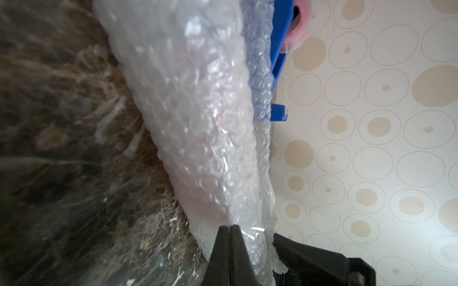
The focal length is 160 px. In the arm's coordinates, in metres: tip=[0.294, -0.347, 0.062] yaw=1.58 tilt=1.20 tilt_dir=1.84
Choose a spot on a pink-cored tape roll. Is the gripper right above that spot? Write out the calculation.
Pink-cored tape roll: at (296, 37)
Where the gripper would land: (164, 213)
Error right in the image ≈ 0.106 m
Error up in the image ≈ 0.127 m
Image right, in the arm's axes = (cos(yaw), sin(yaw)) = (cos(1.58), sin(1.58)) = (-0.009, 1.000)
Image up, in the arm's axes = (-sin(yaw), cos(yaw)) = (-1.000, -0.009)
Move = error right × image right + error up × image up = 0.106 × (-0.009, 1.000) + 0.127 × (-1.000, -0.009) = (-0.128, 0.105) m
New position = tip + move = (0.294, -0.347) + (-0.128, 0.105) = (0.166, -0.242) m
Length of the move = √((-0.128)² + 0.105²) = 0.166 m
Lined up (within 0.02 m)? 0.166 ≥ 0.02, so no
